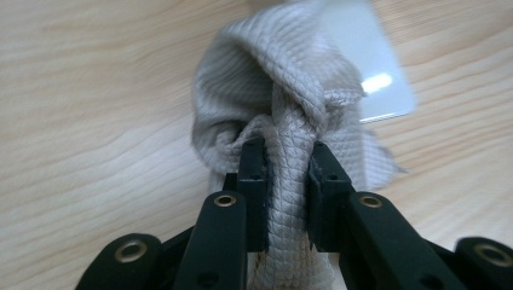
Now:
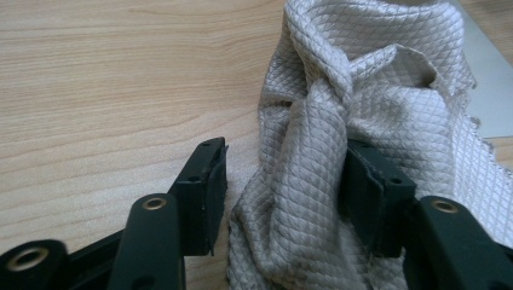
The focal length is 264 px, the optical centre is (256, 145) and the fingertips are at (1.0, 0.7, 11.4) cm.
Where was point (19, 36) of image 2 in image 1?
out of view
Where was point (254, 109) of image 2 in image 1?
[171, 122]
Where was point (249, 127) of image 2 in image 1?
[167, 139]
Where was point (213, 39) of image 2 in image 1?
[129, 53]
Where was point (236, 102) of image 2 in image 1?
[154, 117]
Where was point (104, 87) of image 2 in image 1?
[34, 118]
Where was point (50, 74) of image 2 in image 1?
out of view
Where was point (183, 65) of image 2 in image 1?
[103, 86]
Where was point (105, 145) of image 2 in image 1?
[45, 172]
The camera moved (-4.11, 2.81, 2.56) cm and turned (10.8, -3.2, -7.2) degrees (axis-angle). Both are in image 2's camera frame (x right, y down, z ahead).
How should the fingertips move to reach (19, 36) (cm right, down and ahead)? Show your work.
In image 1: out of view, so can't triangulate
Estimated depth ≈ 15.4 cm
Right of the camera ≈ -14.0 cm
Down from the camera ≈ -6.4 cm
From the fingertips = (right, down, depth) - fingertips = (-14.0, -6.4, 15.4) - (1.0, 0.7, 11.4) = (-15.0, -7.1, 4.0) cm
Is that point where the fingertips would close? no
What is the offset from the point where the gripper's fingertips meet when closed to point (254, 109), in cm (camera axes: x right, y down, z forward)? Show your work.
In image 1: (171, 122)
Lens distortion: small
Corrected for the turn = (171, 122) rotated by (-10.8, 3.2, 7.2) degrees = (188, 162)
Shift in x = 188 - 254 = -66 px
Pixels from centre = 188 - 256 = -68 px
Depth = (focal length * move right - pixels from centre * move ahead) / shift = (264 * (-4.11) - (-68) * 2.56) / (-66) = (-1085.04 - (-174.08)) / (-66) = -910.96 / (-66) = 13.8 cm
Right of the camera = (x - centre x) * depth / focal length = (254 - 256) * 13.8 / 264 = -0.1 cm
Down from the camera = (y - centre y) * depth / focal length = (109 - 145) * 13.8 / 264 = -1.9 cm
From the fingertips = (right, down, depth) - fingertips = (-0.1, -1.9, 13.8) - (1.0, 0.7, 11.4) = (-1.1, -2.6, 2.4) cm
Is that point where the fingertips would close? no
